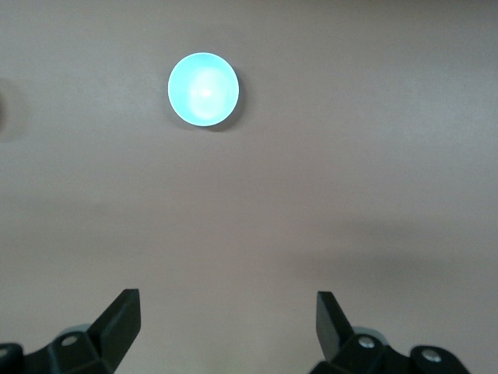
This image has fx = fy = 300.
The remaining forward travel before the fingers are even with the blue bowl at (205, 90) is 0.40 metres.
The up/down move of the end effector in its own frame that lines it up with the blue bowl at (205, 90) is 0.19 metres up.
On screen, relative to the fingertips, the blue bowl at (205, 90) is higher.
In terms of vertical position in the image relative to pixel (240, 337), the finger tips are further up.
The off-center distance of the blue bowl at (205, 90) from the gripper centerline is 0.07 metres left.
